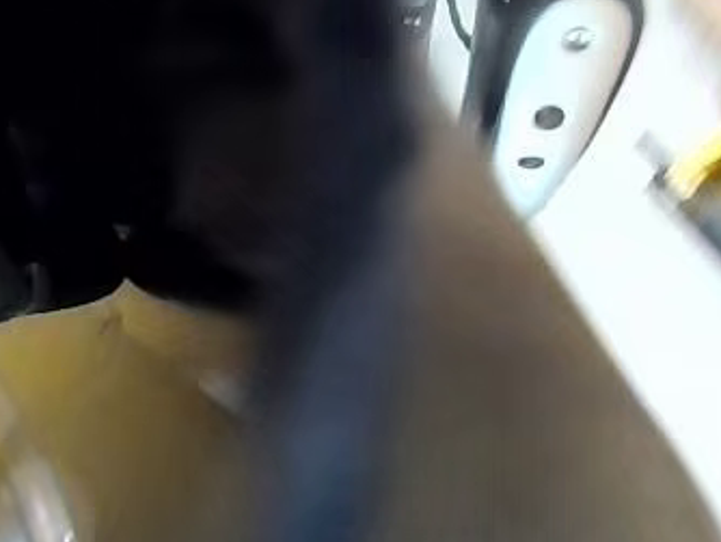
1. So how far away from us is point (456,234) in this picture? [m] Digits only.
0.070
2. From the viewpoint of this shot, is point (570,20) under 0.1 m away? (Y/N)
Y
3. distance camera point (275,266)
[m] Digits only.
0.068
4. Q: distance between point (456,234) and point (545,72)? [m] Digits only.
0.023
5. In this image, which is closer: point (83,409) or point (389,305)?
point (389,305)
6. How far does point (545,72) lie from the point of view of this shot? [m] Digits only.
0.077
7. Give me the range from the camera to point (160,305). [m] Digits only.
0.082
